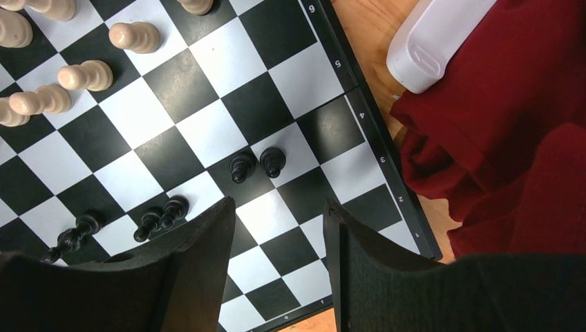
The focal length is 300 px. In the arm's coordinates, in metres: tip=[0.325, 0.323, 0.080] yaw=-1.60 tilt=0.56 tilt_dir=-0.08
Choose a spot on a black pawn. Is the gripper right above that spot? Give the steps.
Black pawn: at (273, 159)
Spot straight below the gripper: (279, 176)
Offset right in the image ≈ -0.002 m
Offset up in the image ≈ 0.014 m
Image right, in the arm's axes = (cos(yaw), sin(yaw)) = (cos(-1.60), sin(-1.60)) = (-0.029, -1.000)
Image up, in the arm's axes = (-sin(yaw), cos(yaw)) = (1.000, -0.029)
Move = offset right * image right + offset up * image up = -0.002 * (-0.029, -1.000) + 0.014 * (1.000, -0.029) = (0.014, 0.002) m
New position = tip + move = (0.325, 0.323) + (0.014, 0.002) = (0.339, 0.325) m
Length of the move = sqrt(0.014^2 + 0.002^2) = 0.014 m
Lined up (within 0.02 m)? 0.014 < 0.02, so yes
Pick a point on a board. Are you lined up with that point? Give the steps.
Board: at (249, 84)
Spot straight below the gripper: (279, 176)
Offset right in the image ≈ -0.017 m
Offset up in the image ≈ 0.056 m
Image right, in the arm's axes = (cos(yaw), sin(yaw)) = (cos(-1.60), sin(-1.60)) = (-0.029, -1.000)
Image up, in the arm's axes = (-sin(yaw), cos(yaw)) = (1.000, -0.029)
Move = offset right * image right + offset up * image up = -0.017 * (-0.029, -1.000) + 0.056 * (1.000, -0.029) = (0.056, 0.015) m
New position = tip + move = (0.325, 0.323) + (0.056, 0.015) = (0.381, 0.338) m
Length of the move = sqrt(0.056^2 + 0.015^2) = 0.058 m
Lined up (within 0.02 m)? 0.058 >= 0.02, so no
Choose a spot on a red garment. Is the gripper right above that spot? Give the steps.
Red garment: at (507, 95)
Spot straight below the gripper: (279, 176)
Offset right in the image ≈ 0.107 m
Offset up in the image ≈ 0.053 m
Image right, in the arm's axes = (cos(yaw), sin(yaw)) = (cos(-1.60), sin(-1.60)) = (-0.029, -1.000)
Image up, in the arm's axes = (-sin(yaw), cos(yaw)) = (1.000, -0.029)
Move = offset right * image right + offset up * image up = 0.107 * (-0.029, -1.000) + 0.053 * (1.000, -0.029) = (0.050, -0.109) m
New position = tip + move = (0.325, 0.323) + (0.050, -0.109) = (0.375, 0.214) m
Length of the move = sqrt(0.050^2 + (-0.109)^2) = 0.120 m
Lined up (within 0.02 m)? 0.120 >= 0.02, so no
